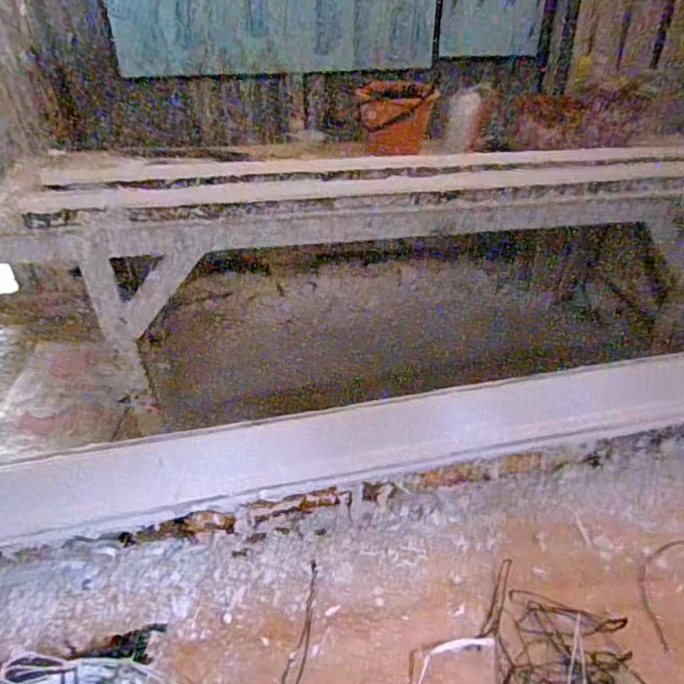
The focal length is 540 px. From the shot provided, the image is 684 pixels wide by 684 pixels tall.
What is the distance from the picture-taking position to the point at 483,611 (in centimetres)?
58.7

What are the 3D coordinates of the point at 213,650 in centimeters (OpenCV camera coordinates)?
(-13.2, 31.7, 55.1)

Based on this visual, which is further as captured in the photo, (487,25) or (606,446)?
(487,25)

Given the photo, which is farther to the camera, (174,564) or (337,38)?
(337,38)

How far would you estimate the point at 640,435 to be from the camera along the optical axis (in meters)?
0.769

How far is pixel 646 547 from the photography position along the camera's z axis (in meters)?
0.656

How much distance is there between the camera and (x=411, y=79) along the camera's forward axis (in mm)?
1775

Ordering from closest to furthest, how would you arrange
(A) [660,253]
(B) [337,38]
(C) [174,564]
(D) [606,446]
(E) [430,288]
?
(C) [174,564], (D) [606,446], (A) [660,253], (B) [337,38], (E) [430,288]

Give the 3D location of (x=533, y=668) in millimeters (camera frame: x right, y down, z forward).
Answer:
(193, 328, 535)

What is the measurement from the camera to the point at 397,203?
144.7 cm

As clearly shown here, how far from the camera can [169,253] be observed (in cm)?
137.3

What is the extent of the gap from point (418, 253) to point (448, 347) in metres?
0.441

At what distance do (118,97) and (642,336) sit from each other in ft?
6.882

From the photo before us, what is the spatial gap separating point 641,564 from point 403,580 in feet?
0.944

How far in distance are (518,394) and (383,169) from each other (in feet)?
3.142

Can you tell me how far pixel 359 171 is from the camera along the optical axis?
4.960 ft

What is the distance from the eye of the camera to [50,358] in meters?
1.994

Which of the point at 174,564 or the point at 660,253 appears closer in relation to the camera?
the point at 174,564

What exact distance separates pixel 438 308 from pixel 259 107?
110.8 cm

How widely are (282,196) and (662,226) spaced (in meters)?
1.168

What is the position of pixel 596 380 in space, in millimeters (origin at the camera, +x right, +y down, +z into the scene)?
(379, 57, 798)

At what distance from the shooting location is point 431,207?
1503 mm

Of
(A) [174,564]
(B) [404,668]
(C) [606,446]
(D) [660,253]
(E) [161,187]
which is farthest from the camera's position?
(D) [660,253]
